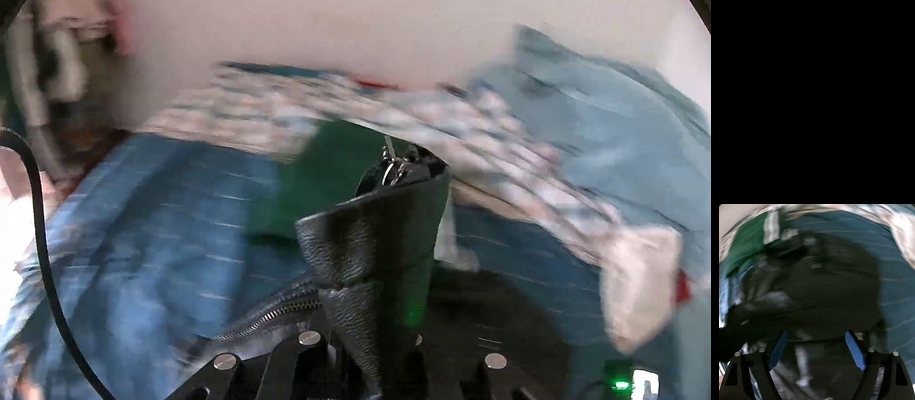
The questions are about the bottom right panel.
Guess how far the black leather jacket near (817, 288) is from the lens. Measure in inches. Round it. 6 in
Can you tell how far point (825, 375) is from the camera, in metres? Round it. 0.13 m
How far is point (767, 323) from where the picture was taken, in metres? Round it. 0.16 m
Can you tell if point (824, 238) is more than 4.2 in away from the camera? yes
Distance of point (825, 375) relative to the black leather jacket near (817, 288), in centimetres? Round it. 16 cm
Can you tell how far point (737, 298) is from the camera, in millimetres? 181 mm
